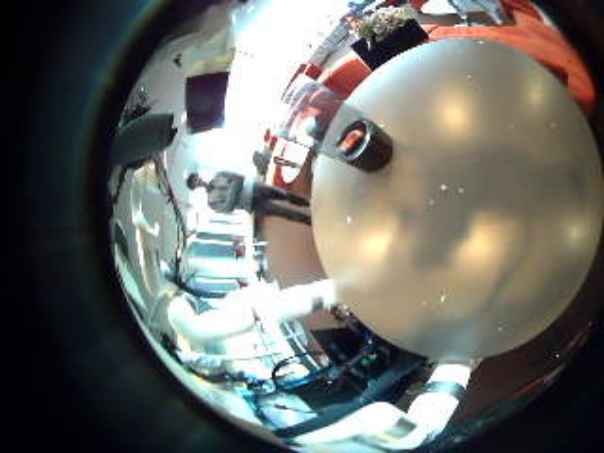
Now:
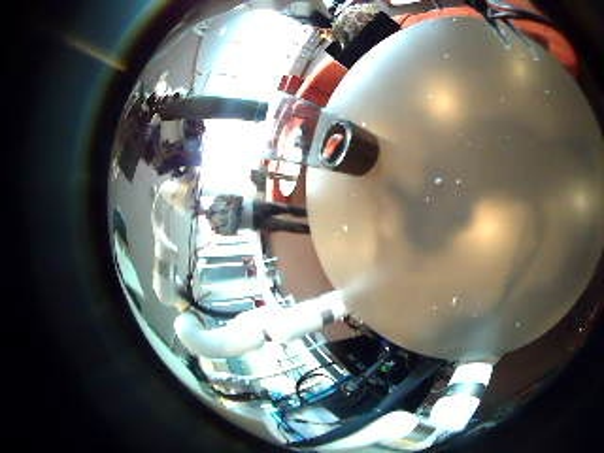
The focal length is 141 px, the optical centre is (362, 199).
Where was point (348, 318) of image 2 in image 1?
[335, 308]
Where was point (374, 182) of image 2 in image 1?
[383, 180]
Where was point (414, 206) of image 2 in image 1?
[418, 208]
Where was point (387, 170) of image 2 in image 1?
[398, 171]
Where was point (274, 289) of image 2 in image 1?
[260, 273]
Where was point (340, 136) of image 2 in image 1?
[360, 133]
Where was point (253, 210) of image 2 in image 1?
[253, 191]
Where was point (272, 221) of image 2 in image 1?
[270, 205]
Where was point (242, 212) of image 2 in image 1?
[242, 191]
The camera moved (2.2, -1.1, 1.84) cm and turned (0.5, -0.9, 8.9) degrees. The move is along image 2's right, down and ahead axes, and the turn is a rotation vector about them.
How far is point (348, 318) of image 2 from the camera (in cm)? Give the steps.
In image 1: (335, 308)
Lens distortion: too large to triangulate
Depth by eye ≈ 45.5 cm
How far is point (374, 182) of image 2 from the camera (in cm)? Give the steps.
In image 1: (383, 180)
Lens distortion: small
With the camera's turn undone = (383, 180) rotated by (-0.5, 0.9, -8.9) degrees = (382, 178)
Disparity in x = 382 - 374 = 8 px, too small to triangulate
Depth by eye ≈ 32.4 cm
